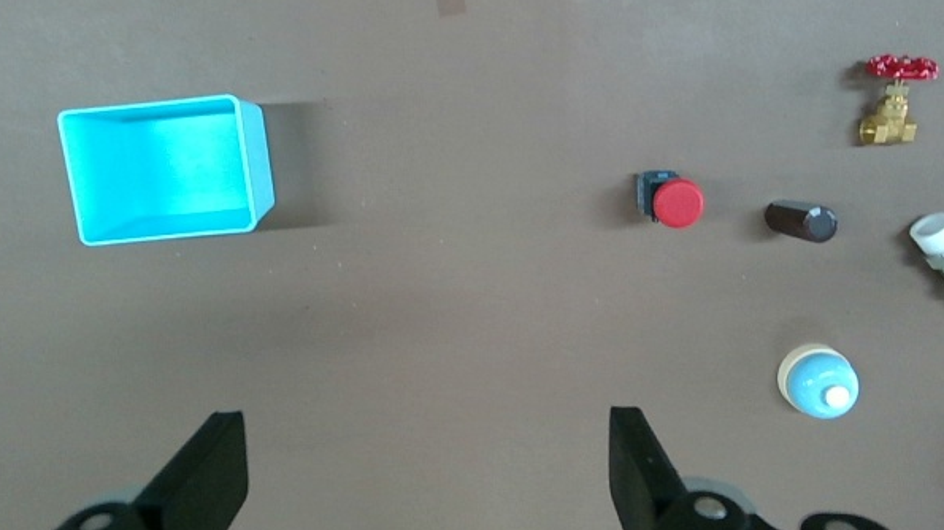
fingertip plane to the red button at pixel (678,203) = 31.2cm
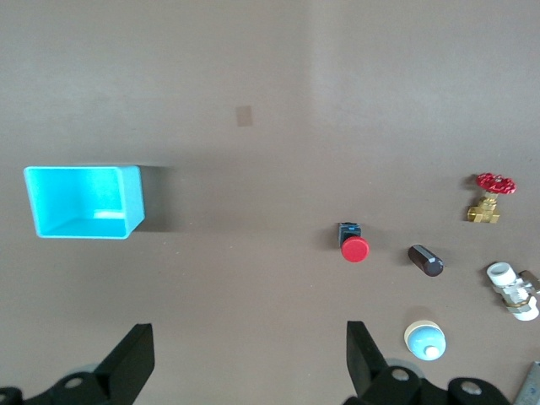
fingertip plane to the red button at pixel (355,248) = 29.1cm
